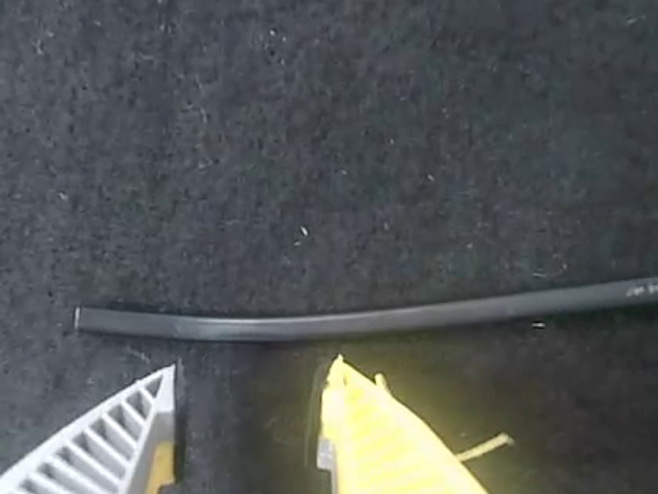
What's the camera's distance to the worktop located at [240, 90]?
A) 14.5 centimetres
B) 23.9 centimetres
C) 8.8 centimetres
A
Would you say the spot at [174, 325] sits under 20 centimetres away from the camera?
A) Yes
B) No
A
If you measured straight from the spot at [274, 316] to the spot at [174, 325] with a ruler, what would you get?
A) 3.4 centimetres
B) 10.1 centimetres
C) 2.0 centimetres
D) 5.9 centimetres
C
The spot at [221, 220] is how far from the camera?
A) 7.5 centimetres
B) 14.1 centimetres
B
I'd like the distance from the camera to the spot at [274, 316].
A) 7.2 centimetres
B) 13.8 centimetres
B
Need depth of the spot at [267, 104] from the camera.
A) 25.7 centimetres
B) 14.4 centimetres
B
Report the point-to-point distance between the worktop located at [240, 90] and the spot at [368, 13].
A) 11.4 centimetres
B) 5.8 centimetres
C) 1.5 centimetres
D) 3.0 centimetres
D
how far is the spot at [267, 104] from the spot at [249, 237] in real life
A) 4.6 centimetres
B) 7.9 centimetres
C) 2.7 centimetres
C
